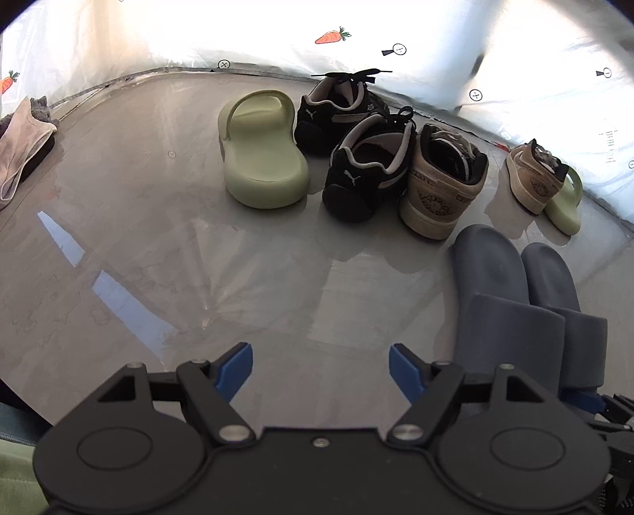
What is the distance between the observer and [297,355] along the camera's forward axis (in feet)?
0.777

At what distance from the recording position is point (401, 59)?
0.490 m

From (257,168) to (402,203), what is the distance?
0.171 metres

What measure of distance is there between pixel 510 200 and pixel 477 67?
0.310 meters

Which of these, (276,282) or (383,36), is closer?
(276,282)

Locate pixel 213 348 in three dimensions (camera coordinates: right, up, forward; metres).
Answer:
(-0.091, -0.062, 0.227)

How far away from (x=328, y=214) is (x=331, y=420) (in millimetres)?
218

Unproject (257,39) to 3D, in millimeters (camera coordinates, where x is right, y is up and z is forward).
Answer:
(-144, 512, 483)

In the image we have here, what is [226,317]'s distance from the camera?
0.245m

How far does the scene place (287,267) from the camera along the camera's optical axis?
28.2cm

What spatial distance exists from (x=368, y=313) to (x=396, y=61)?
21.62 inches

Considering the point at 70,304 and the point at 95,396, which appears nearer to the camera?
the point at 95,396

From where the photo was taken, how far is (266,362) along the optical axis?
22.9 cm

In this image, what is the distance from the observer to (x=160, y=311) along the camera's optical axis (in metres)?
0.235

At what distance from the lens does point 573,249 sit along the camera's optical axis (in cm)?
41.2

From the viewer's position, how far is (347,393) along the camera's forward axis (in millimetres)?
225

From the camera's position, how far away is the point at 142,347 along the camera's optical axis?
0.700ft

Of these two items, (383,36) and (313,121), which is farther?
(383,36)

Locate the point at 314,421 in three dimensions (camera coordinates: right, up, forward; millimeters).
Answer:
(-7, -114, 209)

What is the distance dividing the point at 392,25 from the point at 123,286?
63.8 centimetres

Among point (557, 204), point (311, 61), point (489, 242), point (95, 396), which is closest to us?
point (95, 396)

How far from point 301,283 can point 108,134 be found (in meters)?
0.451

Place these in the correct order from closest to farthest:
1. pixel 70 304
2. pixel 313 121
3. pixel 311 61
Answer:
pixel 70 304
pixel 313 121
pixel 311 61
